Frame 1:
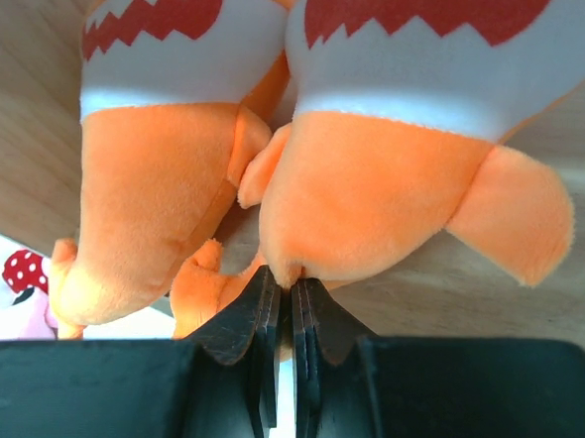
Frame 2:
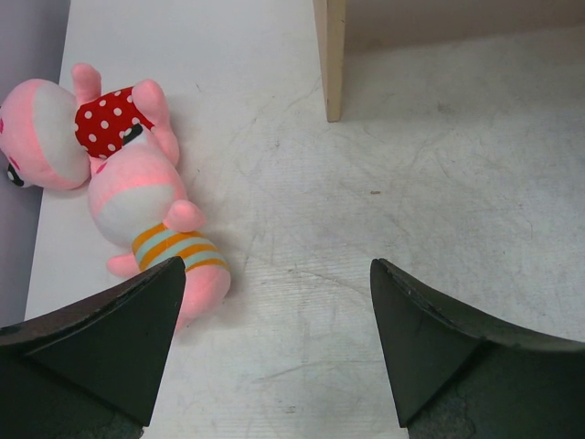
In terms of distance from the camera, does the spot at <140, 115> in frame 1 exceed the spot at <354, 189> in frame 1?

yes

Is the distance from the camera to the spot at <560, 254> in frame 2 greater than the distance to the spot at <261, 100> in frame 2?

no

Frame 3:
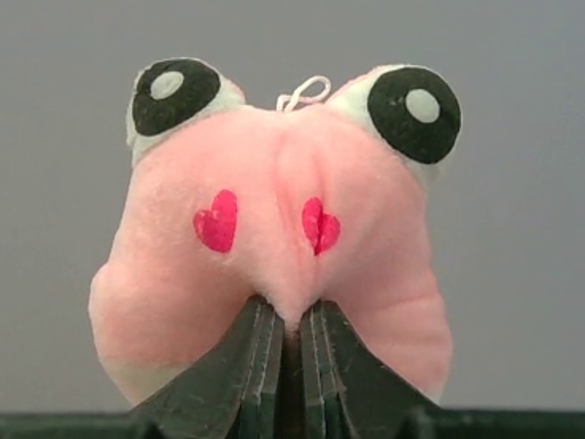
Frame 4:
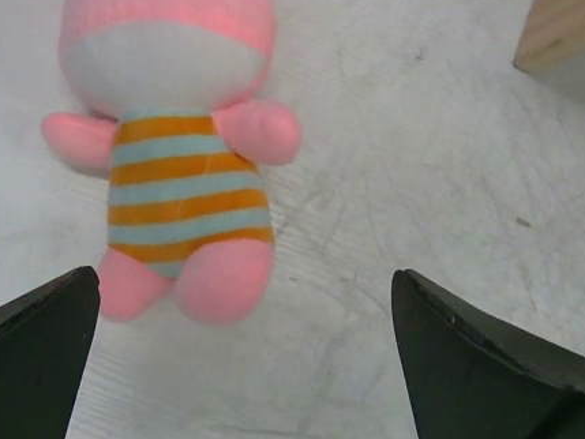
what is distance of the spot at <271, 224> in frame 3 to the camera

5.2 inches

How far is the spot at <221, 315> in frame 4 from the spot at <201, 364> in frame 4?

3.4 inches

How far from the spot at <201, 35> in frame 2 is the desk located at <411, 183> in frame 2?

13.2 inches

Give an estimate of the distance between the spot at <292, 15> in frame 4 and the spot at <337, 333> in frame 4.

7.5 inches

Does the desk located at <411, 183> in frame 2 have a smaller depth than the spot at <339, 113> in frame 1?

no

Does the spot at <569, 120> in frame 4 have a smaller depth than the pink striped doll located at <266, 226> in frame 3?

no

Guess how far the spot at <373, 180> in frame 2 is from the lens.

15.4 inches

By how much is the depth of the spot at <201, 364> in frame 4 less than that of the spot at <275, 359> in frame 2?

2.0 inches

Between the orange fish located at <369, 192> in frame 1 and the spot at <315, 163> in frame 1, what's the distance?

0.8 inches

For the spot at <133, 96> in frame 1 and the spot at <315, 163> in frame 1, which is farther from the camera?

the spot at <133, 96> in frame 1

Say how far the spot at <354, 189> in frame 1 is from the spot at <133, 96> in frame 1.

4.0 inches

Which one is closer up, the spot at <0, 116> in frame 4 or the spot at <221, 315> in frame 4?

the spot at <221, 315> in frame 4

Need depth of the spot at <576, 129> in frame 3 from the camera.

13.5 inches

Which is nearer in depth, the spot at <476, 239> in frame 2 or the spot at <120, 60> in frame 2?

the spot at <476, 239> in frame 2

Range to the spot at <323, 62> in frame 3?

13.8 inches

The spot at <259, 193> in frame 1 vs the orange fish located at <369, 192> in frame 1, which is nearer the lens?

the orange fish located at <369, 192> in frame 1

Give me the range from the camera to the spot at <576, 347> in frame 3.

13.5 inches

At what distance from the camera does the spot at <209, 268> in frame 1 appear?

6.2 inches

